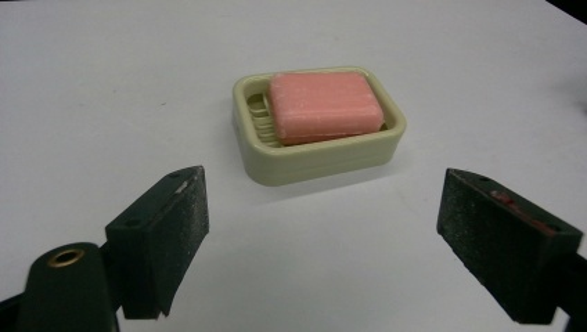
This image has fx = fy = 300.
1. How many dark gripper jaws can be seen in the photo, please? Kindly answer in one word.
Two
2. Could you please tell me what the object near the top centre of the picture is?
It is a pink bar of soap sitting in a pale soap dish.
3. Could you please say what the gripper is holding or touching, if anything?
The gripper is not holding or touching anything.
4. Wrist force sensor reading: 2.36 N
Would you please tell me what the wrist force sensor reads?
It reads 2.36 N.
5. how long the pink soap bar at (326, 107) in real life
approx. 3.0 inches
